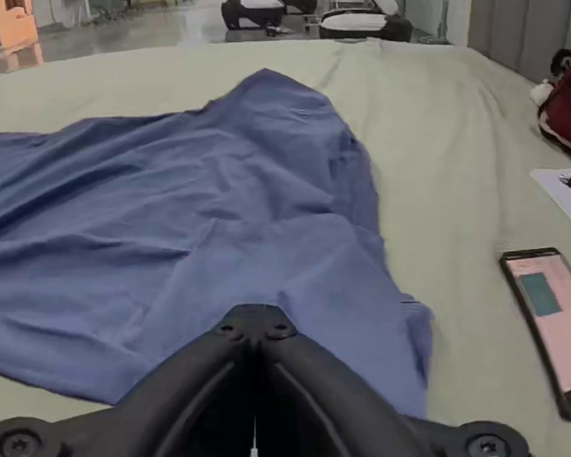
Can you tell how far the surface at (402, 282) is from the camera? Roughly 0.272 m.
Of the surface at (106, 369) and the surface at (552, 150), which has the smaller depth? The surface at (106, 369).
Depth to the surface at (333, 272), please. Roughly 0.256 m.
